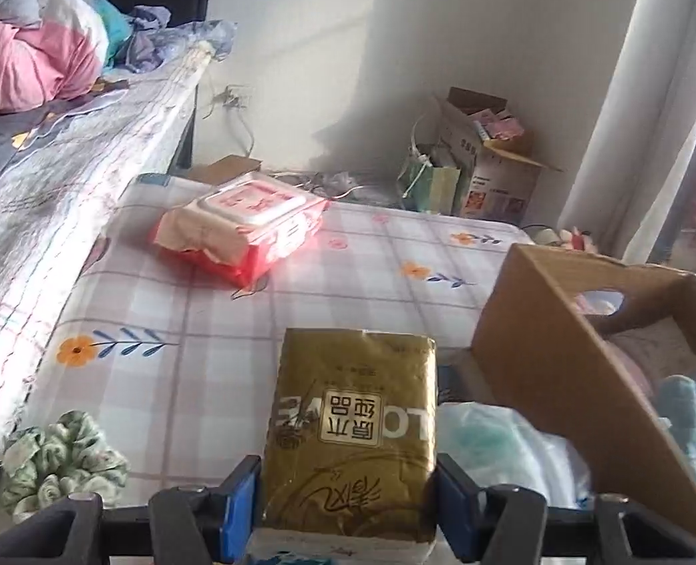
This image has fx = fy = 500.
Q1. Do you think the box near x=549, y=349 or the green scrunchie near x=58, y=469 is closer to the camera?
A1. the green scrunchie

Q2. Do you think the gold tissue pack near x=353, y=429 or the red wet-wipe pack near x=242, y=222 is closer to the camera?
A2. the gold tissue pack

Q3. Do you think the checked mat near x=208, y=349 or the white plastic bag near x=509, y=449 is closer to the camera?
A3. the white plastic bag

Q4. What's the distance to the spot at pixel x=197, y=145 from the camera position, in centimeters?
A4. about 193.2 cm

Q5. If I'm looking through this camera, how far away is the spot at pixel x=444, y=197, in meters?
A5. about 1.874 m

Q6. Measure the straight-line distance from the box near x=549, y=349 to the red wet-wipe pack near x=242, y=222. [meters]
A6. about 0.303 m

